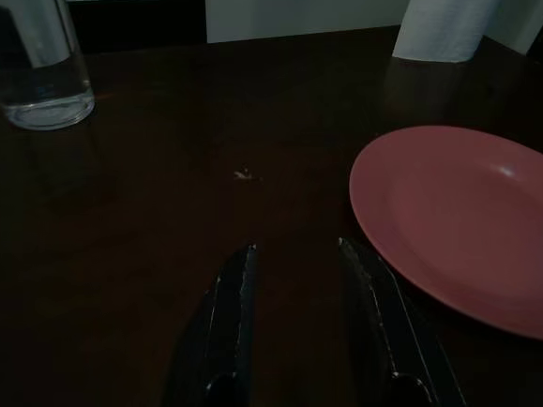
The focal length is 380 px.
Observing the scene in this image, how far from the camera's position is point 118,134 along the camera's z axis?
0.346 m

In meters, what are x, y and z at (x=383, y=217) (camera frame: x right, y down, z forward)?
(0.077, 0.009, 0.265)

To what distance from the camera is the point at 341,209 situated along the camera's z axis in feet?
0.933

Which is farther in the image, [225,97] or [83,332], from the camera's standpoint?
[225,97]

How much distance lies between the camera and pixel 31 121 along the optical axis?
13.25 inches

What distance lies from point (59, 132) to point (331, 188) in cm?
24.9

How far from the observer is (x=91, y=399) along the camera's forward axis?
17.8 centimetres

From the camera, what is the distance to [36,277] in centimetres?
22.7

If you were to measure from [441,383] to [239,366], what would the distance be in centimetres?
3.4

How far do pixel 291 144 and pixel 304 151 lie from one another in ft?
0.049

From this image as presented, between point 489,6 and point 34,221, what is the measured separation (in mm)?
547

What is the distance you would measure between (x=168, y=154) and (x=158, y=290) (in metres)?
0.139

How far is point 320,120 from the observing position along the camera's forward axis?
383 millimetres

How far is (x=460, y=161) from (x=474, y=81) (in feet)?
0.711

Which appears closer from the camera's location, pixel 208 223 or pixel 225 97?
pixel 208 223

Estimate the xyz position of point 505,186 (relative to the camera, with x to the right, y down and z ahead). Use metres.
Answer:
(0.189, -0.014, 0.309)

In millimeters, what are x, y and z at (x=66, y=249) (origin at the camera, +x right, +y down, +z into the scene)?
(-132, 30, 243)

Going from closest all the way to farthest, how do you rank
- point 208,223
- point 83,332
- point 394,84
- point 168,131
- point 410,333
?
point 410,333
point 83,332
point 208,223
point 168,131
point 394,84

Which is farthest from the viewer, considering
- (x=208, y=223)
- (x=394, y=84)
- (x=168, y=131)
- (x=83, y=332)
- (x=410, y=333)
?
(x=394, y=84)

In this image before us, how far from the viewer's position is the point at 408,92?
0.446 meters

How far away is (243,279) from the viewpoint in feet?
0.278

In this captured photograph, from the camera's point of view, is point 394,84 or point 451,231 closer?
point 451,231

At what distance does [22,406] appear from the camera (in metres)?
0.175
